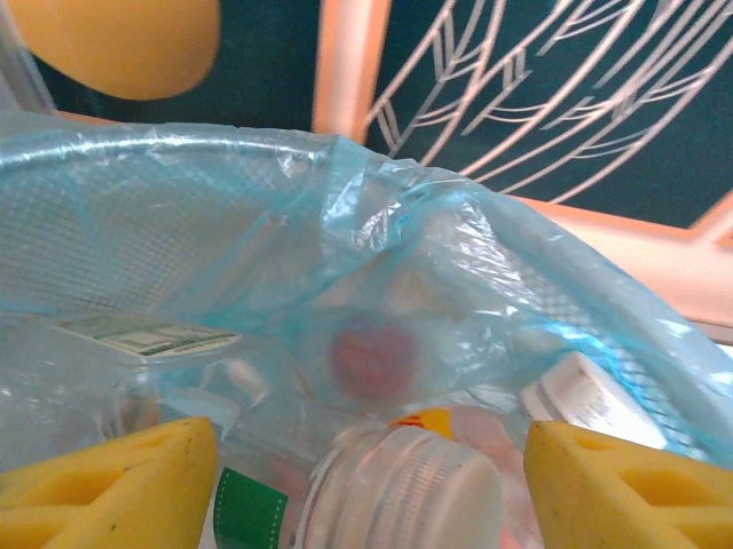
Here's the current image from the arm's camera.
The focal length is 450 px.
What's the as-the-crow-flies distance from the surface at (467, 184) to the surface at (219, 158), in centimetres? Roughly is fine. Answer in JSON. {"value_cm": 8}
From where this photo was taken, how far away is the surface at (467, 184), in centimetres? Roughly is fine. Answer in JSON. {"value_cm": 14}
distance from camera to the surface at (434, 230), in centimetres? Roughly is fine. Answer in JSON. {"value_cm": 14}
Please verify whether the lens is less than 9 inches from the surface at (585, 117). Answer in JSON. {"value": false}
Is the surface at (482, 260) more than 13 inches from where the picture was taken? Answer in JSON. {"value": false}
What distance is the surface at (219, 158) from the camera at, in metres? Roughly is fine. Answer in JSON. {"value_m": 0.15}
